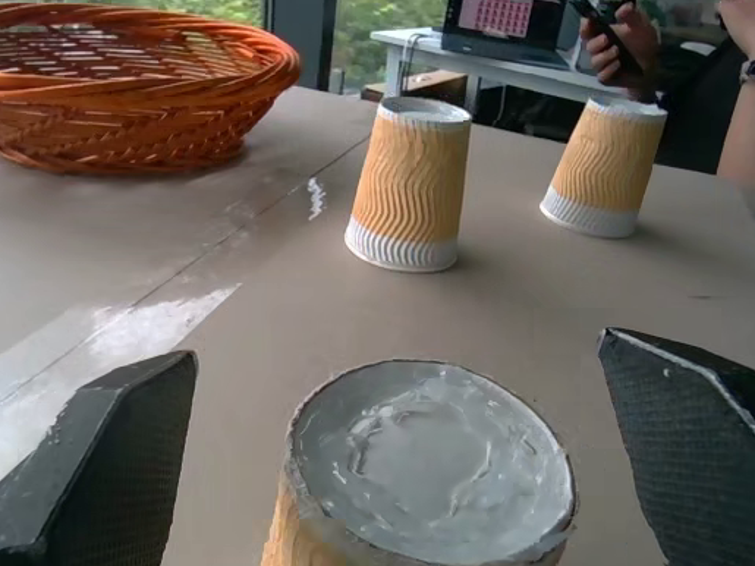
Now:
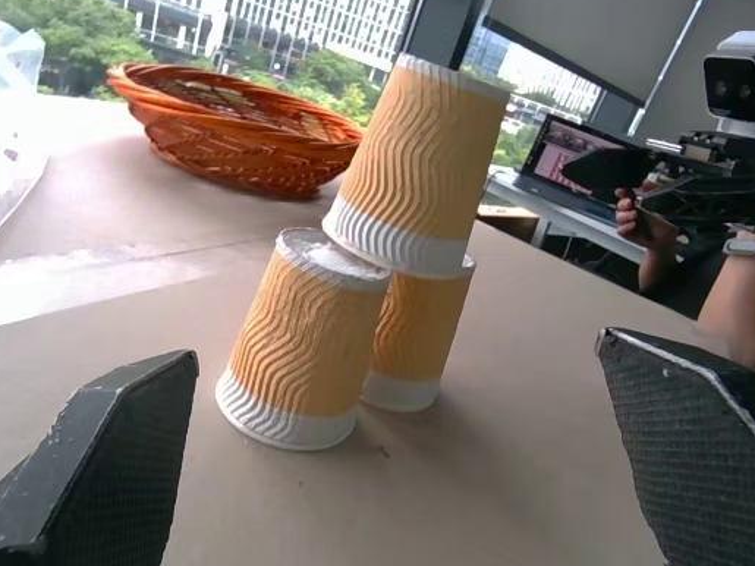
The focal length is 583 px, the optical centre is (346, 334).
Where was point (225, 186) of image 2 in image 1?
[113, 180]
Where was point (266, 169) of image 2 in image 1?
[164, 140]
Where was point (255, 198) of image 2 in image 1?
[163, 184]
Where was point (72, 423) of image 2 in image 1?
on the gripper
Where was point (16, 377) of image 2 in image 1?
out of view
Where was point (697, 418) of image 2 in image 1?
on the gripper
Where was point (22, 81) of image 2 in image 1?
out of view
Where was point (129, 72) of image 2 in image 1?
out of view
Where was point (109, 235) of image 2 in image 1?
out of view
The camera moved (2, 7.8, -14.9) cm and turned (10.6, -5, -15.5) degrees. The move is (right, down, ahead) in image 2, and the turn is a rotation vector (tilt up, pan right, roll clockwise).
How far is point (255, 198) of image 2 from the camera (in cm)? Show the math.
Same point in image 1: (163, 184)
Lens distortion: small
With the camera's turn undone = (163, 184) rotated by (-10.6, 5, 15.5) degrees = (252, 262)
Parallax in y = 262 - 198 = 64 px
Pixels from centre = 262 - 334 = -72 px
Depth = (focal length * move down - pixels from centre * move ahead) / parallax = (583 * 7.8 - (-72) * (-14.9)) / 64 = (4547.4 - 1072.8) / 64 = 3474.6 / 64 = 54.3 cm
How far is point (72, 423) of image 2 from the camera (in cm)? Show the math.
Same point in image 1: it moves with the camera, so can't triangulate
Estimated depth: about 7.0 cm
